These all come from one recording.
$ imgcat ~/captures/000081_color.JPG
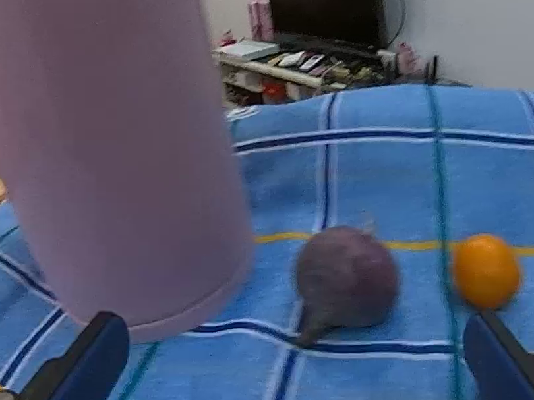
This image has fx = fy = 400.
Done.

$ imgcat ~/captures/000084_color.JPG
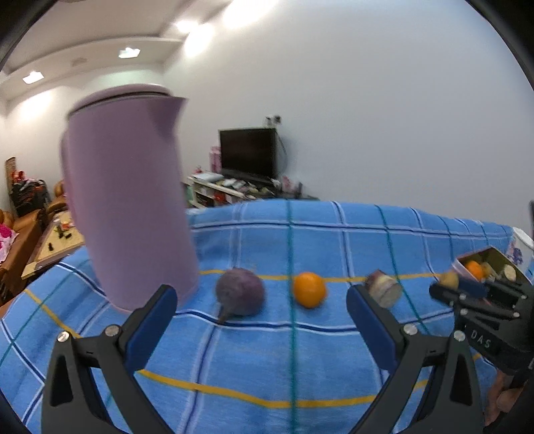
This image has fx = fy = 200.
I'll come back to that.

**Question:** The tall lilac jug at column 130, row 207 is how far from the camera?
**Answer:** About 148 mm

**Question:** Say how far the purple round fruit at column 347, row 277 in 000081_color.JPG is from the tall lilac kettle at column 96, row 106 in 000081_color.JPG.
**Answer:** About 125 mm

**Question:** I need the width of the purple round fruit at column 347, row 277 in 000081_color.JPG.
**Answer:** About 49 mm

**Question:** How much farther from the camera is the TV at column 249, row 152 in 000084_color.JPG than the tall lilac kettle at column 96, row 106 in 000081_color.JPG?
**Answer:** 1646 mm

